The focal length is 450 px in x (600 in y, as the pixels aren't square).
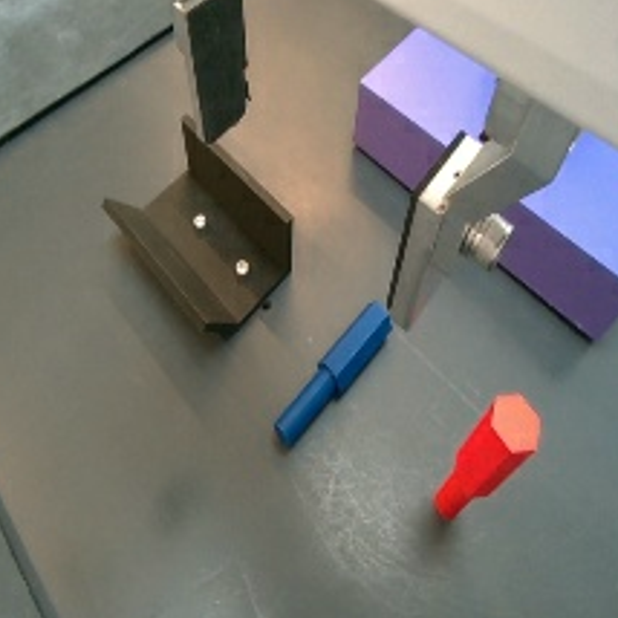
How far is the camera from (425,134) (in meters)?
0.356

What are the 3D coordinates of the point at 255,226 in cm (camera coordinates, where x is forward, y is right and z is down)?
(34.9, -4.2, -4.8)

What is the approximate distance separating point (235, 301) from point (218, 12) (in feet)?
0.657

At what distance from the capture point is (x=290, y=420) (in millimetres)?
291

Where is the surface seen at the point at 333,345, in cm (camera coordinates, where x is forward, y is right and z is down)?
(31.6, 1.7, 1.9)

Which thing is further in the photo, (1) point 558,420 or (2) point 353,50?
(2) point 353,50

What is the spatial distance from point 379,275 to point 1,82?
0.370 metres

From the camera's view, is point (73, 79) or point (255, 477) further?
point (73, 79)

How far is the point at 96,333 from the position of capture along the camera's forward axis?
0.327 metres

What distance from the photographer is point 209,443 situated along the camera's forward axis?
298 mm

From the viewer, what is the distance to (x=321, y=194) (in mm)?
394

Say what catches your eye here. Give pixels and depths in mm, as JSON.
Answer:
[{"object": "red peg", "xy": [486, 460], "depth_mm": 219}, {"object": "fixture", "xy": [209, 238], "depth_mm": 359}, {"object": "lavender board", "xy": [417, 99], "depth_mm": 369}]

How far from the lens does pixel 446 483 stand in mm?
274

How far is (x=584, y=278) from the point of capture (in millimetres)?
321

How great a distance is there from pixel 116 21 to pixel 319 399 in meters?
0.370

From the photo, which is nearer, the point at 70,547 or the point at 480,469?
the point at 480,469

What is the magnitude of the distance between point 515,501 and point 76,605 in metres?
0.271

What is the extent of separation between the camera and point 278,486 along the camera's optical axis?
0.949ft
